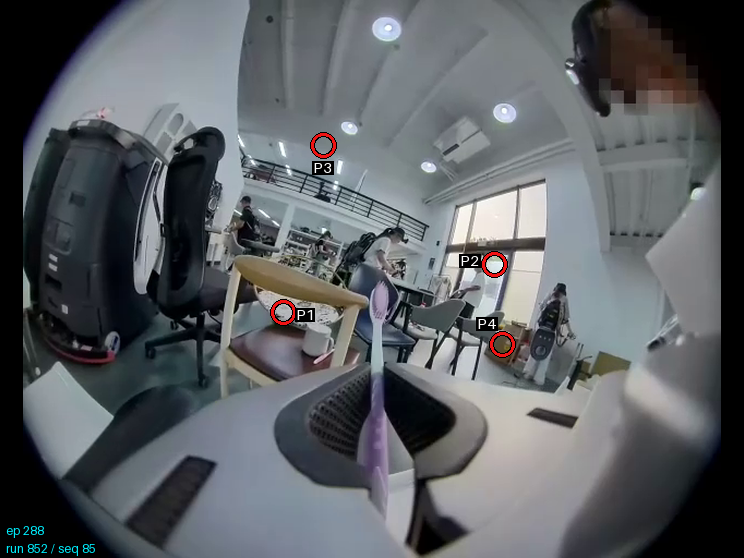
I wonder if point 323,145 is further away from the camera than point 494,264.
yes
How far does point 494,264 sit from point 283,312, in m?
Around 5.00 meters, point to point.
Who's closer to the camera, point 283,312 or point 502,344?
Point 283,312 is nearer the lens.
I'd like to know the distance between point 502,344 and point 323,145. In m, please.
About 7.84 meters, straight-line.
